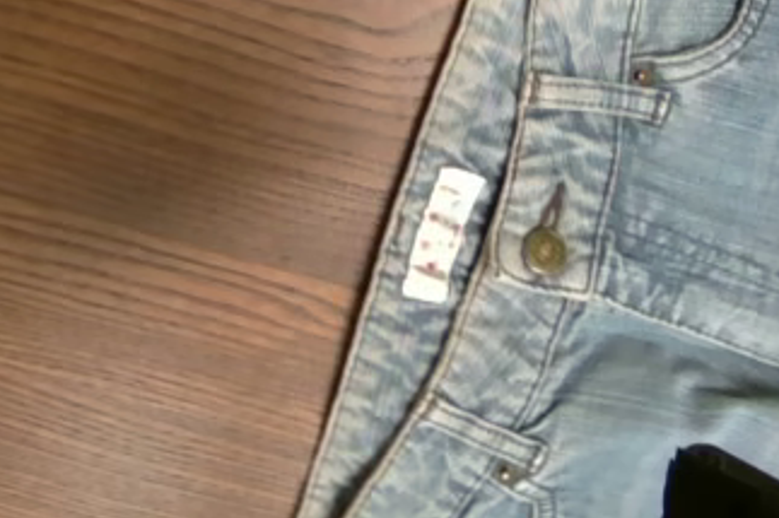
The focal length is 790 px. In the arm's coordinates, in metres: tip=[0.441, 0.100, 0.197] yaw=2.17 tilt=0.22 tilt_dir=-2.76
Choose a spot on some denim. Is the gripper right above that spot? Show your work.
Denim: pixel (758, 59)
Going straight down, the gripper lands at: (269, 156)
Error right in the image ≈ 0.183 m
Error up in the image ≈ 0.039 m
Image right, in the arm's axes = (cos(yaw), sin(yaw)) = (cos(2.17), sin(2.17)) = (-0.564, 0.826)
Image up, in the arm's axes = (-sin(yaw), cos(yaw)) = (-0.826, -0.564)
Move = error right · image right + error up · image up = 0.183 · (-0.564, 0.826) + 0.039 · (-0.826, -0.564) = (-0.135, 0.129) m
Goal = tip + move = (0.441, 0.100) + (-0.135, 0.129) = (0.306, 0.229) m
Distance to move = √((-0.135)² + 0.129²) = 0.187 m
Lined up (within 0.02 m)? 0.187 ≥ 0.02, so no
